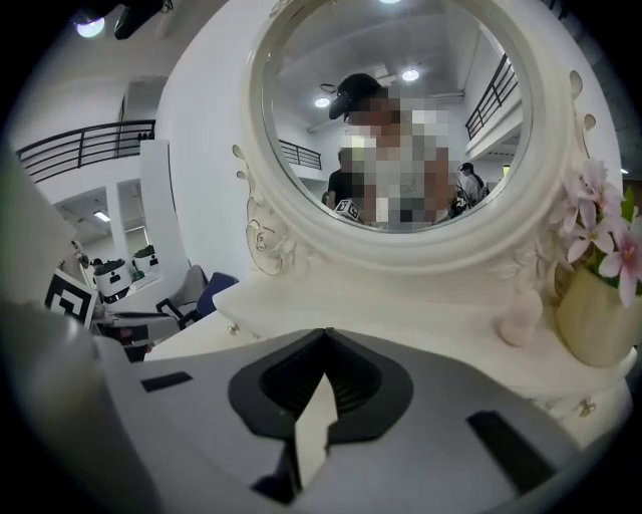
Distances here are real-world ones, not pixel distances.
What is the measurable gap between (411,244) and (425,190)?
82 millimetres

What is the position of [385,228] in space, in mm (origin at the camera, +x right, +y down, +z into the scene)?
(86, -40, 204)

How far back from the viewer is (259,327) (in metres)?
0.192

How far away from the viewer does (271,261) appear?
1.030 ft

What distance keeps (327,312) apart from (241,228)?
1.197 ft

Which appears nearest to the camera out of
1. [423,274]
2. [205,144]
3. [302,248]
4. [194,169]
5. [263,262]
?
[423,274]

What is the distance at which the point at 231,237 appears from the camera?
0.468m

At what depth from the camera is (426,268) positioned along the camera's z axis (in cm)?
15.8

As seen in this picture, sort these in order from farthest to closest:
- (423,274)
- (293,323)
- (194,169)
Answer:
(194,169), (293,323), (423,274)

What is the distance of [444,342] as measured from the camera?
0.390ft

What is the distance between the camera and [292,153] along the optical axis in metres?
0.257

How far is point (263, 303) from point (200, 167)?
2.083ft

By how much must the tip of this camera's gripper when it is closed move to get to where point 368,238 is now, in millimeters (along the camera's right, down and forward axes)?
(62, -76, 81)

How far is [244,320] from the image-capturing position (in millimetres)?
208

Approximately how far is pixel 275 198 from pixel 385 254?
196mm

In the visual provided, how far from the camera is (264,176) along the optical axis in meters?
0.238

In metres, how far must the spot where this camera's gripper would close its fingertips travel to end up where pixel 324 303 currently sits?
0.133

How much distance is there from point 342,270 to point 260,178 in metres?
0.220

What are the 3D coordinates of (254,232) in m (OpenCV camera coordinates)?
(-0.158, -0.054, 0.319)

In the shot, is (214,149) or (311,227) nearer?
(311,227)

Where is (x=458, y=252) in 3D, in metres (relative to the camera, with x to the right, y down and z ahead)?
(0.145, -0.005, 0.133)

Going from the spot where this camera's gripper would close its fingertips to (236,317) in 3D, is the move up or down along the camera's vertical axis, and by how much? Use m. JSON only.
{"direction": "down", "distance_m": 0.047}

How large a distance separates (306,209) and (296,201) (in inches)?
0.90

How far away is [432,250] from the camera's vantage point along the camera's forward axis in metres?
0.148

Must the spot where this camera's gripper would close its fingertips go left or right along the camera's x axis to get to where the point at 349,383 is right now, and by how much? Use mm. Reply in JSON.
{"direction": "right", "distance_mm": 22}

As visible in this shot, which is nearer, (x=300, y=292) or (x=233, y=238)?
(x=300, y=292)

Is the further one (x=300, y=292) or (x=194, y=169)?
(x=194, y=169)
